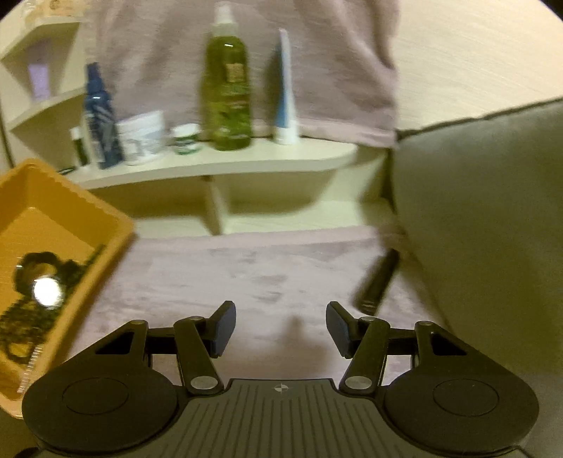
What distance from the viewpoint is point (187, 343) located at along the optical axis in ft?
0.243

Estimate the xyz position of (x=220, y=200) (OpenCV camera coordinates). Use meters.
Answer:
(-0.074, -0.050, 0.319)

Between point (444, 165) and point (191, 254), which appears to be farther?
point (191, 254)

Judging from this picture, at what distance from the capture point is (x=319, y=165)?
10.52 inches

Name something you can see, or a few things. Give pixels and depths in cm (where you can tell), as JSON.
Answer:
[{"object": "grey cushion", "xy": [486, 218], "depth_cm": 15.9}, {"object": "tray", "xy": [53, 208]}, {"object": "mauve cloth", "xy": [267, 268], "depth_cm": 27.9}]

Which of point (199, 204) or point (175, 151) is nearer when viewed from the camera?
point (175, 151)

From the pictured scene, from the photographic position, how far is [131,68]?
0.856ft

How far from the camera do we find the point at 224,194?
339 millimetres

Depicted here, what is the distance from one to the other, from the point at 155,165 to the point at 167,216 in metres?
0.111

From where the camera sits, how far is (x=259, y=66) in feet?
0.886

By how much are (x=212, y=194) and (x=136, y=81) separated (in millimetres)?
203

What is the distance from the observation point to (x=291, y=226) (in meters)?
0.347

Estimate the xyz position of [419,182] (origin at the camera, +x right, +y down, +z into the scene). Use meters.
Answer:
(0.152, -0.063, 0.254)

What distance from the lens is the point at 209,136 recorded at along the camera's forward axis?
32.6 centimetres

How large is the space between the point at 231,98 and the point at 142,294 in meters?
0.232

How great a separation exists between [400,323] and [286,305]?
10.6 centimetres

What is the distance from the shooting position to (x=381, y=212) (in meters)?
0.366
